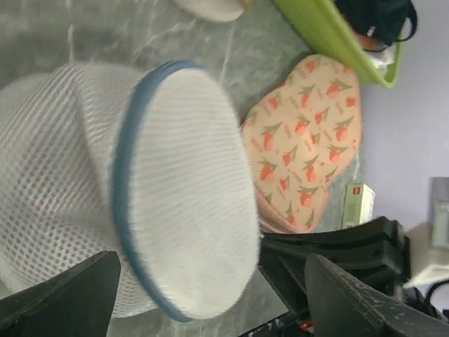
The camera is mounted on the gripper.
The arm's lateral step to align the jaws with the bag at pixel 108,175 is 5 cm left.
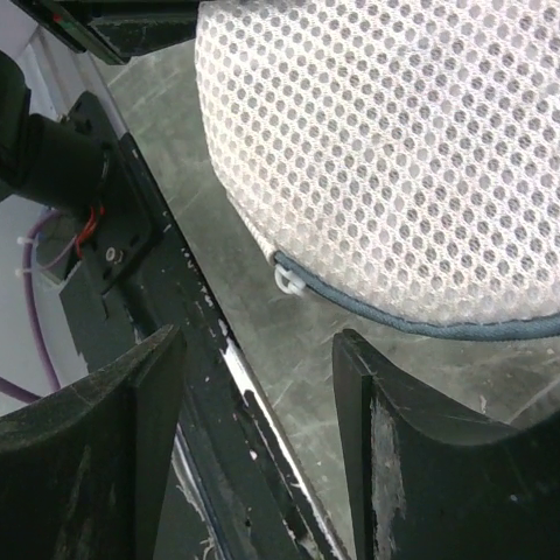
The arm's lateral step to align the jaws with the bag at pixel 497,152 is 5 cm right.
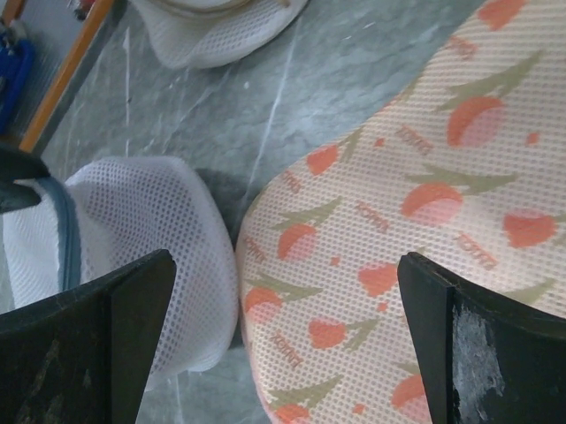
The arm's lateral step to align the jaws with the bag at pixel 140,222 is 10 cm left.
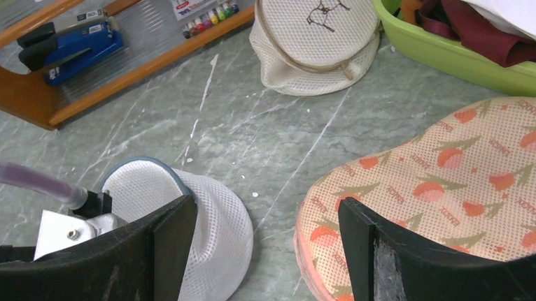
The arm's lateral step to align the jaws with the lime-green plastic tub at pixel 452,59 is 19 cm right.
